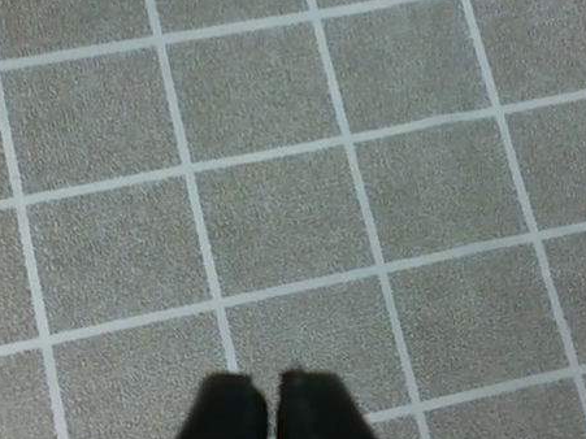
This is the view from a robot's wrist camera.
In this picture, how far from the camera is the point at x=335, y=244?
33.4 cm
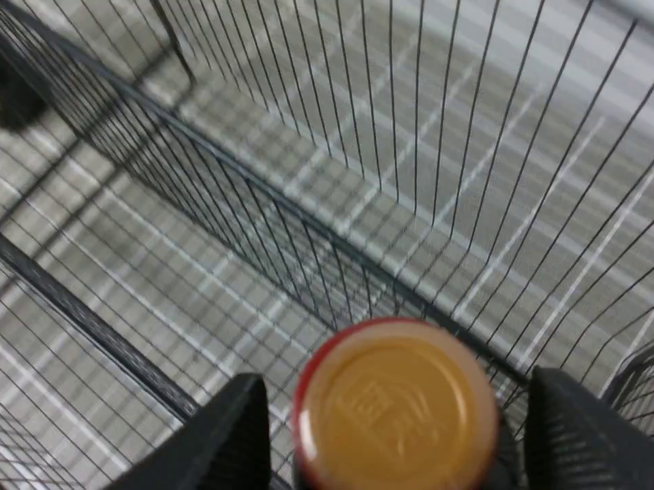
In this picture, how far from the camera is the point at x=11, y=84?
46.5 cm
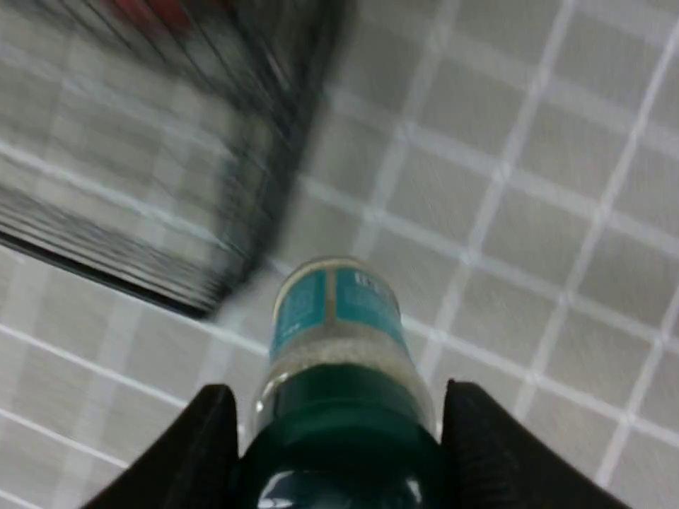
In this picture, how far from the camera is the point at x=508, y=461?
8.7 cm
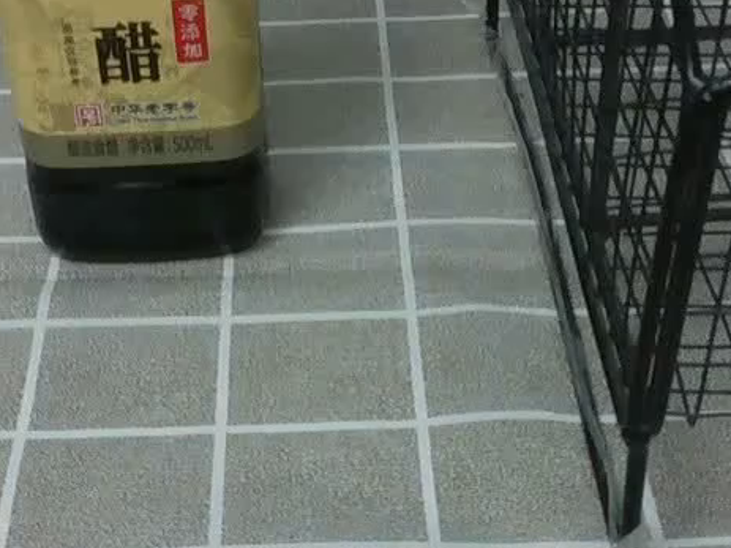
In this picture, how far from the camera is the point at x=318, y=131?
44.2 cm
